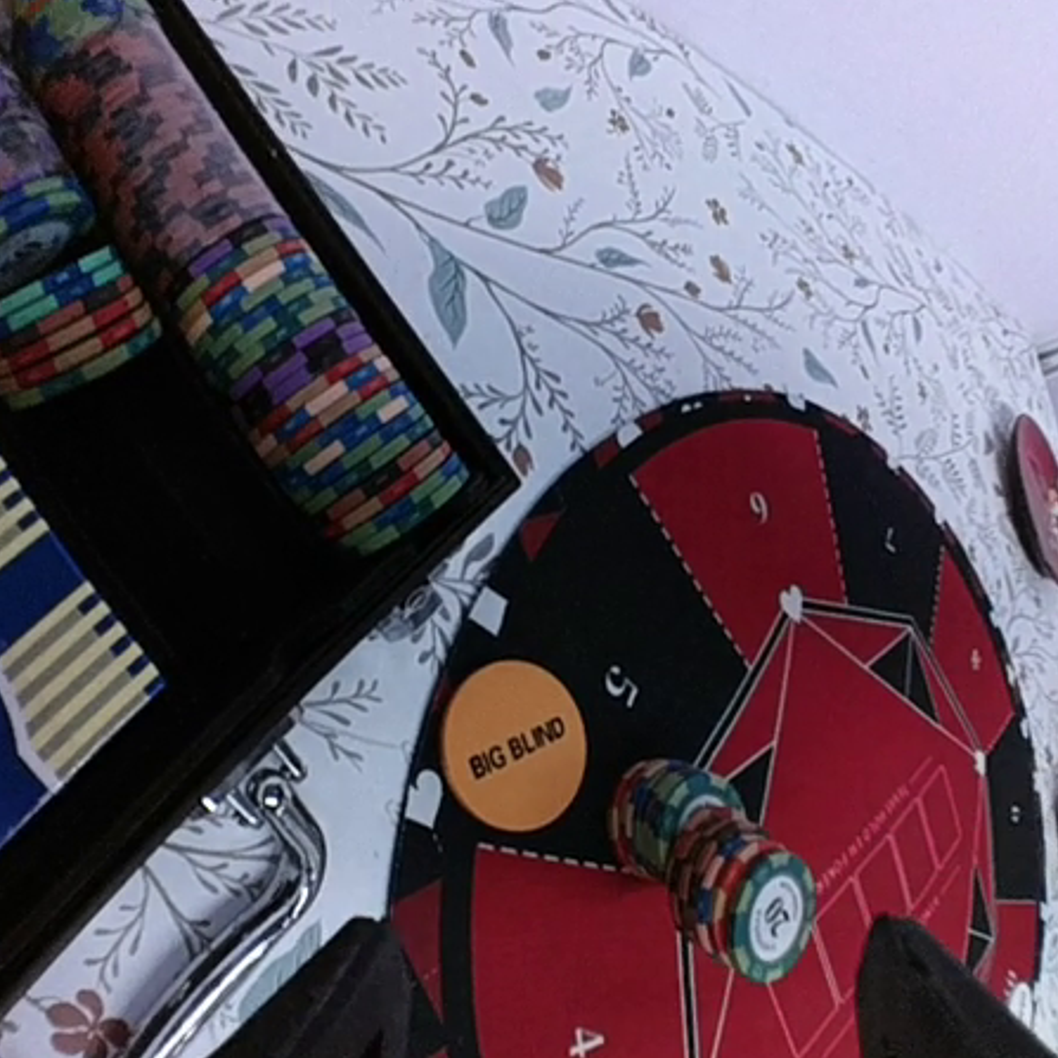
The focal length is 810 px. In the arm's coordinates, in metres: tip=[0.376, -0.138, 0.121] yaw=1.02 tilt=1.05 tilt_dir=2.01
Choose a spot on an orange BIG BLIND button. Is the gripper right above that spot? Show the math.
Orange BIG BLIND button: at (512, 725)
Spot straight below the gripper: (318, 895)
Error right in the picture ≈ 0.056 m
Error up in the picture ≈ 0.048 m
Picture right, in the arm's axes = (cos(yaw), sin(yaw)) = (cos(1.02), sin(1.02)) = (0.523, 0.852)
Picture up, in the arm's axes = (-sin(yaw), cos(yaw)) = (-0.852, 0.523)
Move = error right × picture right + error up × picture up = 0.056 × (0.523, 0.852) + 0.048 × (-0.852, 0.523) = (-0.012, 0.073) m
Goal = tip + move = (0.376, -0.138) + (-0.012, 0.073) = (0.364, -0.065) m
Length of the move = √((-0.012)² + 0.073²) = 0.074 m
Lined up (within 0.02 m)? 0.074 ≥ 0.02, so no
